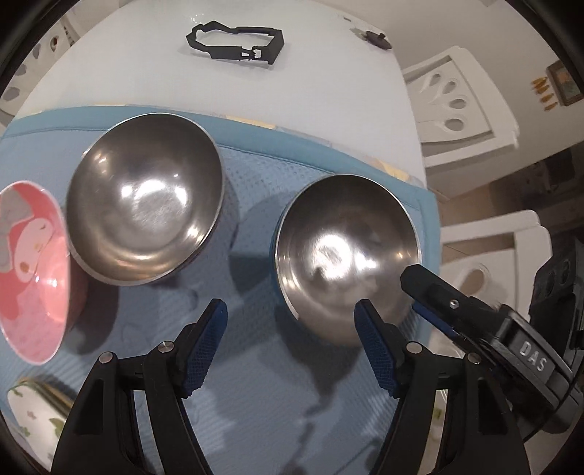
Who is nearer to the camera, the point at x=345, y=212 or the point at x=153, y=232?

The point at x=153, y=232.

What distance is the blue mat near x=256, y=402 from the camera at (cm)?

15.6 cm.

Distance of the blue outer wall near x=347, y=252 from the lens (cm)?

17.0 cm.

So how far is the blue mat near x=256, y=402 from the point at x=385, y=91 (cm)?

46.5 cm.

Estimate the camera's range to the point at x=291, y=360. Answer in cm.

17.2 cm.

